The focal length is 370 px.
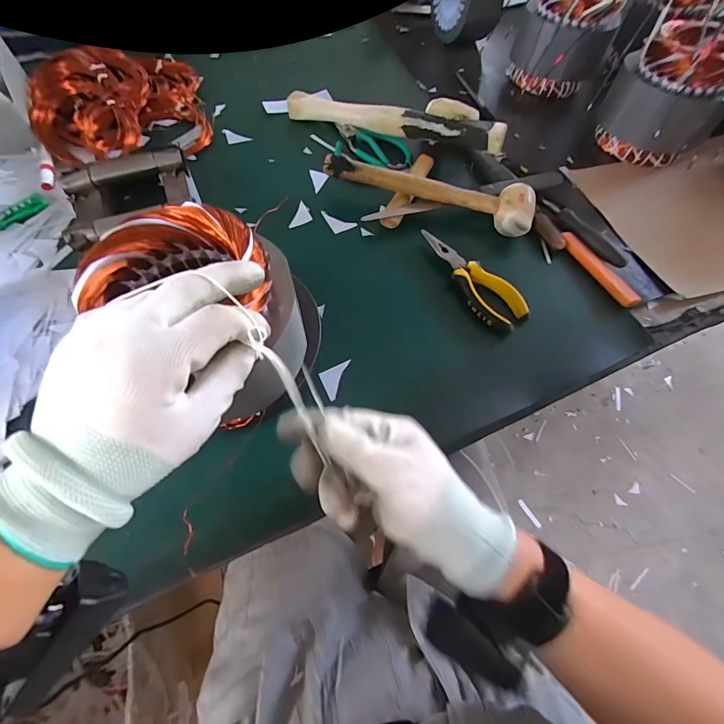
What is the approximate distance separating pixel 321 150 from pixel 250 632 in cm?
63.7

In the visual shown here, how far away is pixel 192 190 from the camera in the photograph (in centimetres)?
49.4

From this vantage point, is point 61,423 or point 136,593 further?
point 136,593

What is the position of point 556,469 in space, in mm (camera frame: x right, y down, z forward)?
(593, 321, 1151)

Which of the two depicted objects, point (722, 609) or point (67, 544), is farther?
point (722, 609)

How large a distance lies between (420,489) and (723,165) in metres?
0.735

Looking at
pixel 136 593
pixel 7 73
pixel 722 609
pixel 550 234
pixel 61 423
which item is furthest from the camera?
pixel 722 609

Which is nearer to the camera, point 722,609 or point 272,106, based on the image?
point 272,106

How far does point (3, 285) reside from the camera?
0.424m

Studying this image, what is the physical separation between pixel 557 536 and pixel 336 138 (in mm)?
1146

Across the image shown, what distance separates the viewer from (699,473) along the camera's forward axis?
1.183 metres

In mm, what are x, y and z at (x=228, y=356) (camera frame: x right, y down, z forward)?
(-80, -4, 223)

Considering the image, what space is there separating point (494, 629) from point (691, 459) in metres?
1.376

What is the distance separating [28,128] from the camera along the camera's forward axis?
50.3cm

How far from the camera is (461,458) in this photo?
568 mm

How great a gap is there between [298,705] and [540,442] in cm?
102.4

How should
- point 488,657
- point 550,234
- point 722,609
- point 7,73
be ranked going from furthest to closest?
point 722,609 → point 7,73 → point 550,234 → point 488,657

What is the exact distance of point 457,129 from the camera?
1.572ft

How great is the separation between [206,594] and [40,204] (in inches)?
25.66

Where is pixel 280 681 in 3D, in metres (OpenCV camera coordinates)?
(-0.080, 0.313, 0.391)

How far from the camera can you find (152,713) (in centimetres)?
54.6

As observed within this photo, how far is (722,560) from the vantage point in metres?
1.078

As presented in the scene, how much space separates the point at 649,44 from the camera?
0.468 metres
